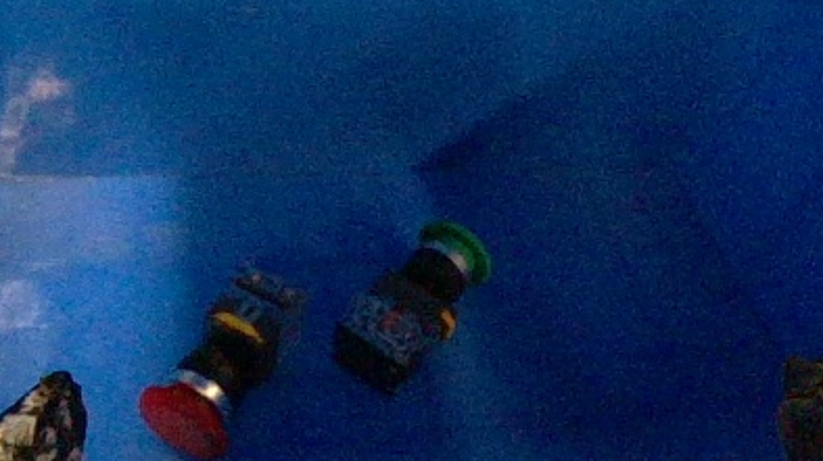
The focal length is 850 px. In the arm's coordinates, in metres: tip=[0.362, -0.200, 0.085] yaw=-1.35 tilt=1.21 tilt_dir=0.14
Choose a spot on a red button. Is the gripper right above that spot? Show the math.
Red button: at (214, 372)
Where the gripper would land: below the image
Gap right in the image ~ -0.030 m
Gap up in the image ~ 0.104 m
Image right, in the arm's axes = (cos(yaw), sin(yaw)) = (cos(-1.35), sin(-1.35)) = (0.219, -0.976)
Image up, in the arm's axes = (-sin(yaw), cos(yaw)) = (0.976, 0.219)
Move = gap right * image right + gap up * image up = -0.030 * (0.219, -0.976) + 0.104 * (0.976, 0.219) = (0.095, 0.052) m
Goal = tip + move = (0.362, -0.200) + (0.095, 0.052) = (0.457, -0.148) m
Length of the move = sqrt(0.095**2 + 0.052**2) = 0.108 m
Lined up (within 0.02 m)? 0.108 >= 0.02, so no
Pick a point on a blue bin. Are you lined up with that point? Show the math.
Blue bin: at (205, 42)
Where the gripper would land: below the image
Gap right in the image ~ -0.048 m
Gap up in the image ~ 0.244 m
Image right, in the arm's axes = (cos(yaw), sin(yaw)) = (cos(-1.35), sin(-1.35)) = (0.219, -0.976)
Image up, in the arm's axes = (-sin(yaw), cos(yaw)) = (0.976, 0.219)
Move = gap right * image right + gap up * image up = -0.048 * (0.219, -0.976) + 0.244 * (0.976, 0.219) = (0.228, 0.100) m
Goal = tip + move = (0.362, -0.200) + (0.228, 0.100) = (0.590, -0.100) m
Length of the move = sqrt(0.228**2 + 0.100**2) = 0.249 m
Lined up (within 0.02 m)? 0.249 >= 0.02, so no
